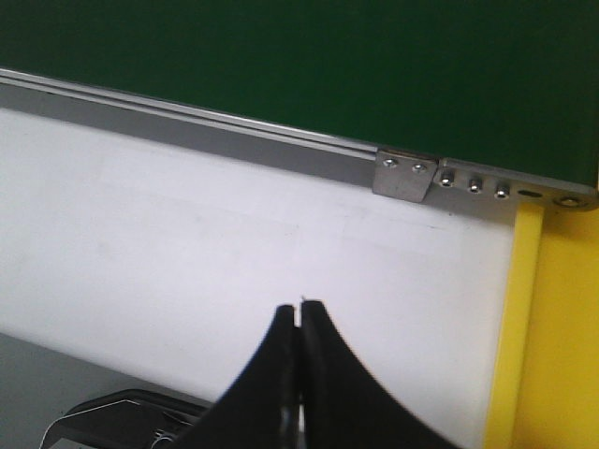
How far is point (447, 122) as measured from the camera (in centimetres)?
24.8

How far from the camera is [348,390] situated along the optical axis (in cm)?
7.5

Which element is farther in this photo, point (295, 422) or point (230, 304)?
point (230, 304)

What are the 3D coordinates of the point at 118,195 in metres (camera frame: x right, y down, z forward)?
(-0.129, -0.013, 0.336)

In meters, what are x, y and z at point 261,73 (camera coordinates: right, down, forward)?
(-0.020, -0.082, 0.270)

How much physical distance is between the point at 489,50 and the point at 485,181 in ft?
0.245

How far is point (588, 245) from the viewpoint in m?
0.287

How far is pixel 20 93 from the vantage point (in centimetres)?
37.4

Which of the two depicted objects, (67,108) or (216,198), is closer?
(216,198)

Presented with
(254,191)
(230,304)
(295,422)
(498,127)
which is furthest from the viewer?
(254,191)

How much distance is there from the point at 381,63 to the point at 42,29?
216 mm

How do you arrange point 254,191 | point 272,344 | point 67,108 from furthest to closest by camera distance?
1. point 67,108
2. point 254,191
3. point 272,344

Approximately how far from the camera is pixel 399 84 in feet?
0.847

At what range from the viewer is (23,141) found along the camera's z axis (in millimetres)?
360

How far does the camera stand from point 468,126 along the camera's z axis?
246 mm

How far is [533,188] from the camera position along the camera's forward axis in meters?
0.238

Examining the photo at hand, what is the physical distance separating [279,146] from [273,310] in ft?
0.382

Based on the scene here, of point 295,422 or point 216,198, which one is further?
point 216,198

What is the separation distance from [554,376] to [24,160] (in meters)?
0.391

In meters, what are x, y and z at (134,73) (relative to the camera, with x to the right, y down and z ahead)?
(-0.098, -0.085, 0.280)

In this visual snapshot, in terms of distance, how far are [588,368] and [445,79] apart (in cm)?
18.5

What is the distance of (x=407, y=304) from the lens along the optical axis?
0.291 m

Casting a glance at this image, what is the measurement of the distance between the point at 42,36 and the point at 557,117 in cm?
30.9
